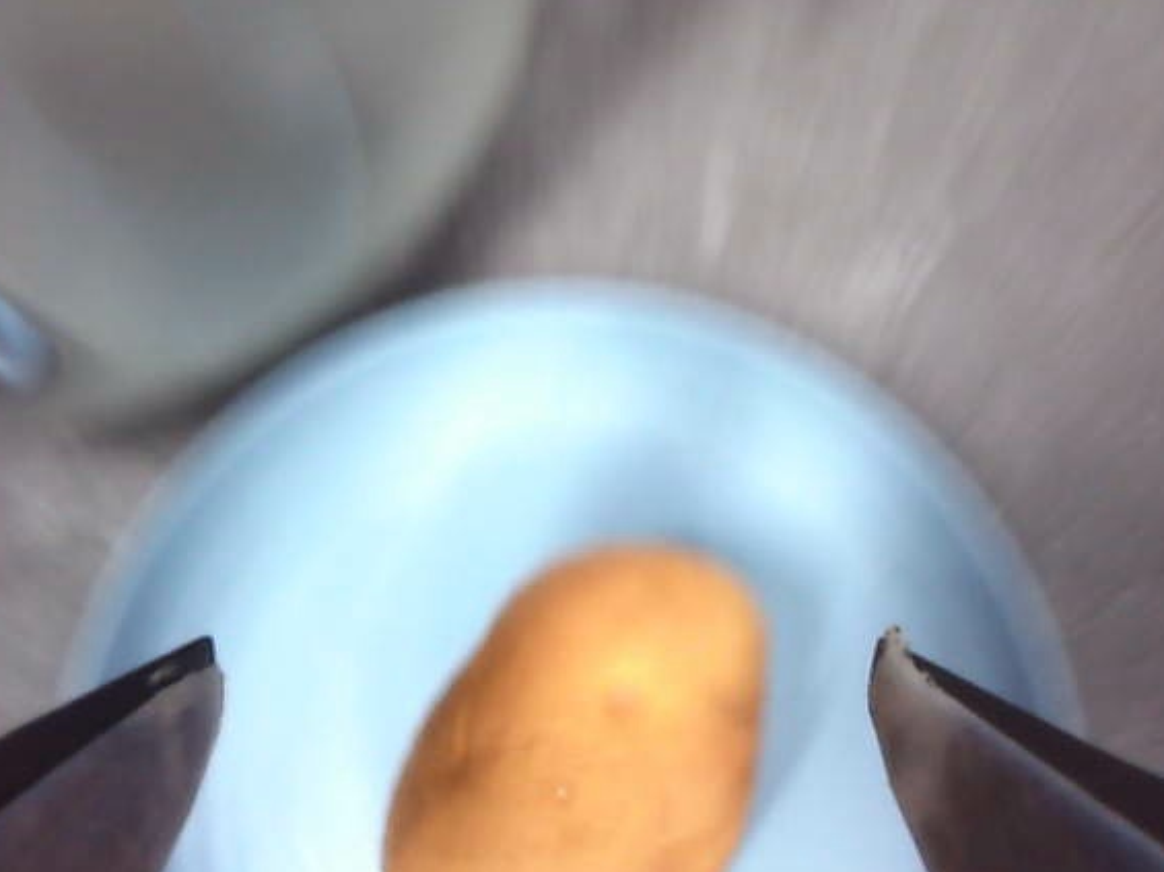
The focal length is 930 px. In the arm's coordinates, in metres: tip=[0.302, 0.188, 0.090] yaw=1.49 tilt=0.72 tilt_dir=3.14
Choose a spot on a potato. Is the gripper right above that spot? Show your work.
Potato: pixel (582, 763)
Where the gripper would land: (556, 682)
Offset right in the picture ≈ 0.004 m
Offset up in the picture ≈ -0.013 m
Picture right, in the arm's axes = (cos(yaw), sin(yaw)) = (cos(1.49), sin(1.49)) = (0.081, 0.997)
Picture up, in the arm's axes = (-sin(yaw), cos(yaw)) = (-0.997, 0.081)
Move = offset right × picture right + offset up × picture up = 0.004 × (0.081, 0.997) + (-0.013) × (-0.997, 0.081) = (0.013, 0.003) m
Goal = tip + move = (0.302, 0.188) + (0.013, 0.003) = (0.315, 0.191) m
Distance to move = √(0.013² + 0.003²) = 0.013 m
Lined up (within 0.02 m)? 0.013 < 0.02, so yes
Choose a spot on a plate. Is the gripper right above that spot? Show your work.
Plate: pixel (481, 433)
Where the gripper would land: (556, 682)
Offset right in the picture ≈ -0.020 m
Offset up in the picture ≈ 0.064 m
Picture right, in the arm's axes = (cos(yaw), sin(yaw)) = (cos(1.49), sin(1.49)) = (0.081, 0.997)
Picture up, in the arm's axes = (-sin(yaw), cos(yaw)) = (-0.997, 0.081)
Move = offset right × picture right + offset up × picture up = -0.020 × (0.081, 0.997) + 0.064 × (-0.997, 0.081) = (-0.065, -0.015) m
Goal = tip + move = (0.302, 0.188) + (-0.065, -0.015) = (0.237, 0.173) m
Distance to move = √((-0.065)² + (-0.015)²) = 0.067 m
Lined up (within 0.02 m)? 0.067 ≥ 0.02, so no
